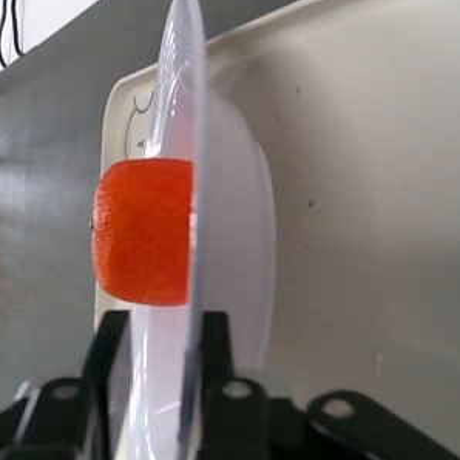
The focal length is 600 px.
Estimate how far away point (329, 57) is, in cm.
23.8
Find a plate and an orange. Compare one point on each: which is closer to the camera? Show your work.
Plate: at (218, 138), depth ≈ 18.5 cm
Orange: at (142, 207), depth ≈ 23.2 cm
Depths: 18.5 < 23.2
Answer: plate
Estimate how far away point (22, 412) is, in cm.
12.1
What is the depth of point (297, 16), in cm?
25.2
